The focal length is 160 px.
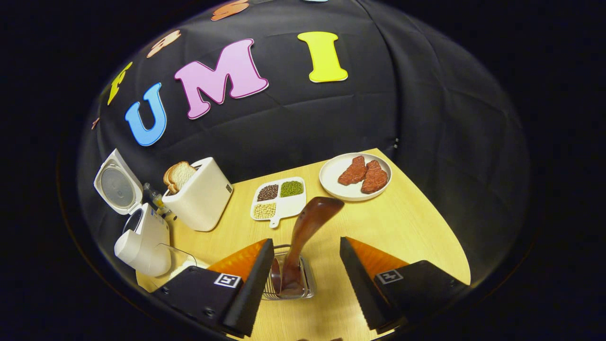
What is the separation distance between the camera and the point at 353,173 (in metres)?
0.38

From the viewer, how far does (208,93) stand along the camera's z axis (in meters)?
0.42

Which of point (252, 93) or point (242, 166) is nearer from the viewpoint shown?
point (252, 93)

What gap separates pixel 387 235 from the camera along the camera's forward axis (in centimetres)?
23.6

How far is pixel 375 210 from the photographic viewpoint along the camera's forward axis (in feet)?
0.96

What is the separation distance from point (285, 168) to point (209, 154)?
0.35 m

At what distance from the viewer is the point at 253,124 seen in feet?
1.72

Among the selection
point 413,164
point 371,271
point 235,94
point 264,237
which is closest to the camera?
point 371,271

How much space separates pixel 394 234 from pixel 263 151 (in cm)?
54.8

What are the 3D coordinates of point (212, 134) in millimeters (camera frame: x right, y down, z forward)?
(-367, -182, 520)

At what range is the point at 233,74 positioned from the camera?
0.39 meters

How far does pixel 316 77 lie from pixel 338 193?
0.45 meters

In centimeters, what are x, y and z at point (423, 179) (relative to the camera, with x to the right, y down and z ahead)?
(58.6, 3.0, 56.8)

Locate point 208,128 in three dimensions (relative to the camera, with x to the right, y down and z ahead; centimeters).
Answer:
(-38.5, -20.7, 50.3)

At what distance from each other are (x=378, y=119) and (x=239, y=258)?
694 mm

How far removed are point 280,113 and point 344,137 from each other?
10.97 inches

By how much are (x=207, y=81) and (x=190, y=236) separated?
2.069ft

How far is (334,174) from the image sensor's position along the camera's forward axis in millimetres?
422

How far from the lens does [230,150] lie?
57.5cm

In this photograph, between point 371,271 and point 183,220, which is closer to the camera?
point 371,271

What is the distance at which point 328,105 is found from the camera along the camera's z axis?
51.3 cm

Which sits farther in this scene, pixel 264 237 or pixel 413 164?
pixel 413 164

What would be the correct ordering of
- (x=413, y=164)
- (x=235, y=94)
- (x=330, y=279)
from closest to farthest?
(x=330, y=279)
(x=235, y=94)
(x=413, y=164)
